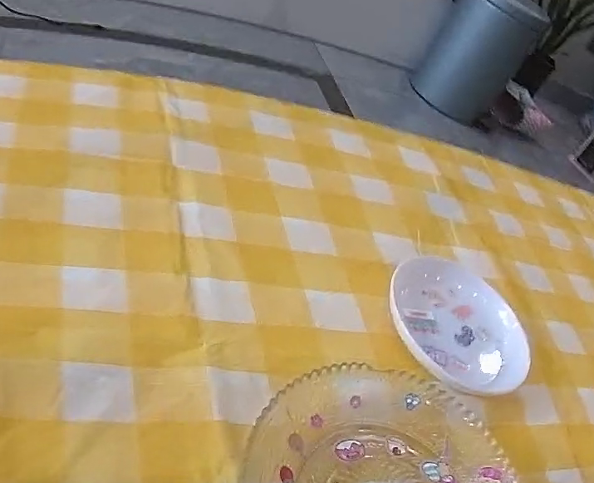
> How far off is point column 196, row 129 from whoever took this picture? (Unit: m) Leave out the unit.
0.4
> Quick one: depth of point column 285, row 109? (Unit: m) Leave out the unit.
0.5
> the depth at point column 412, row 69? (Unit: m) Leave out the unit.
1.8
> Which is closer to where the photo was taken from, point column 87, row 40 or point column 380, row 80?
point column 87, row 40
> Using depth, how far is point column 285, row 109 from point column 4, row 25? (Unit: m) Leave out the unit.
1.0
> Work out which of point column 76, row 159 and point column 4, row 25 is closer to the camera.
point column 76, row 159
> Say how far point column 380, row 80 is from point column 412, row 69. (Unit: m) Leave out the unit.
0.2
